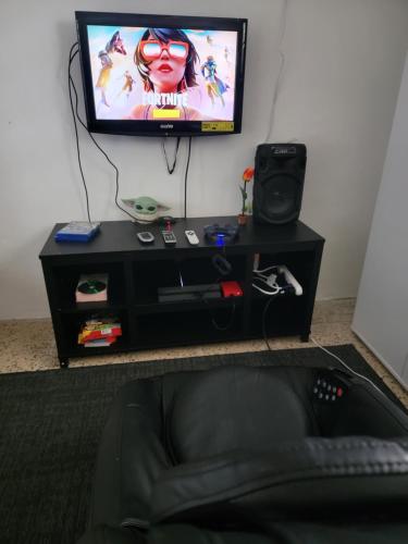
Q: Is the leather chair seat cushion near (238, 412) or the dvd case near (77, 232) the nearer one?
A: the leather chair seat cushion
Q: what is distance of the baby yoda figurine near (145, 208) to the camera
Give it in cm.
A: 216.7 centimetres
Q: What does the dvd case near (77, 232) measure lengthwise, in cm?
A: 19.5 centimetres
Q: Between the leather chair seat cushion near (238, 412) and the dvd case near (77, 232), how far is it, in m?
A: 1.068 metres
